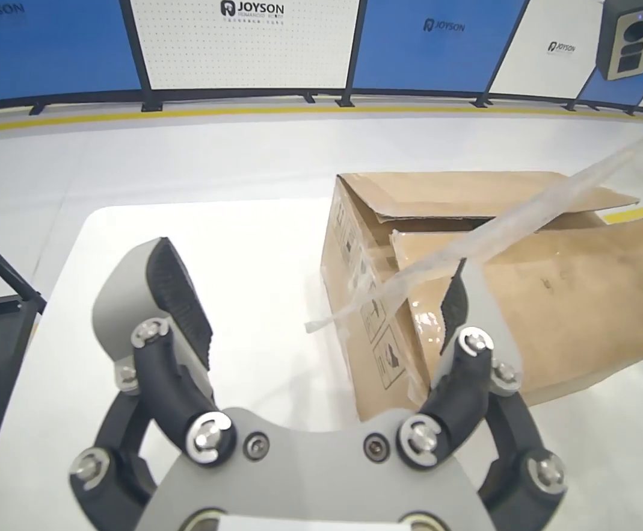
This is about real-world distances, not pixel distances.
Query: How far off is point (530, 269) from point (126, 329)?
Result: approx. 27 centimeters
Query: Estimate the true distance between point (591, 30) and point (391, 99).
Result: approx. 222 centimeters
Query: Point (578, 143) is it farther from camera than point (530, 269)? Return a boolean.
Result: true
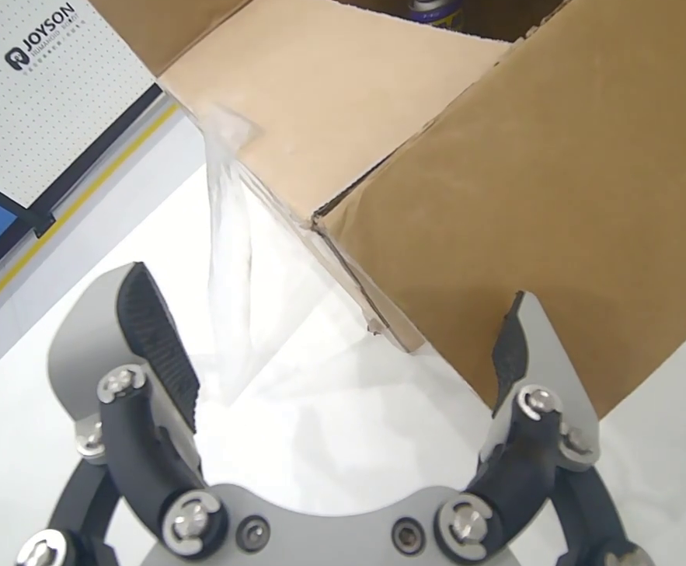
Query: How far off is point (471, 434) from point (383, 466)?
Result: approx. 6 centimeters
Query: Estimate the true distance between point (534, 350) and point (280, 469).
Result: approx. 22 centimeters
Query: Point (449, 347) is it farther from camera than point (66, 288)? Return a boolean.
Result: false
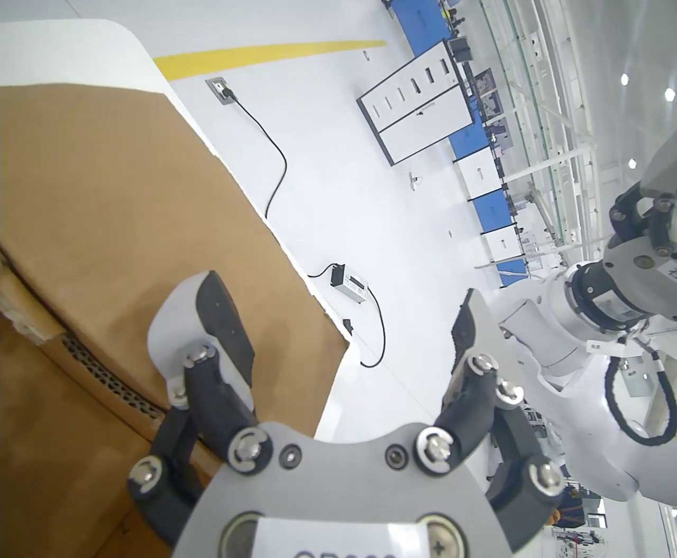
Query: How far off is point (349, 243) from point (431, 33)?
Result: approx. 650 centimeters
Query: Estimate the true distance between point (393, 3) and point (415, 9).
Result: approx. 52 centimeters
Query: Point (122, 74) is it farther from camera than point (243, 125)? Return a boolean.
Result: false
